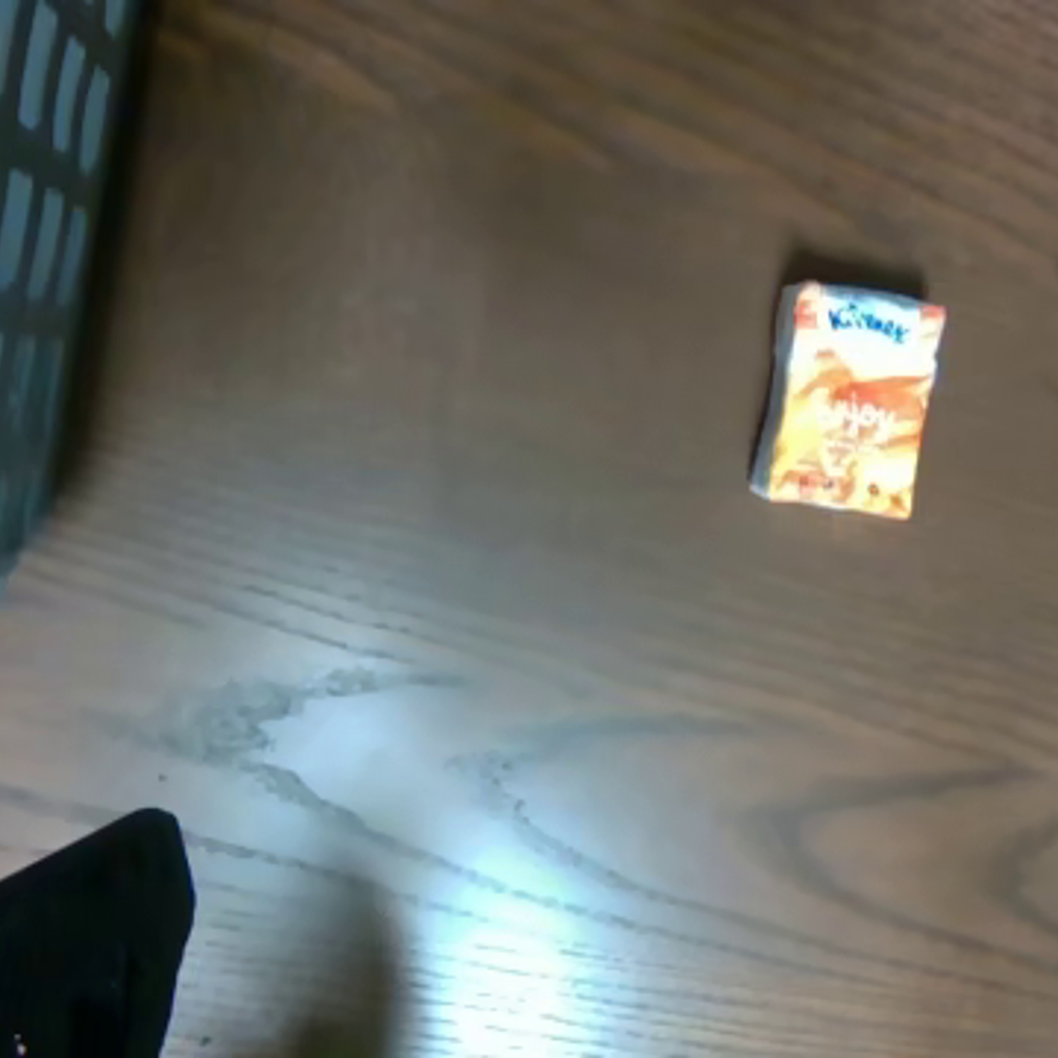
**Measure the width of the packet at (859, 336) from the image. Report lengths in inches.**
2.0 in.

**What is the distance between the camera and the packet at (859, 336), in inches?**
12.2 in.

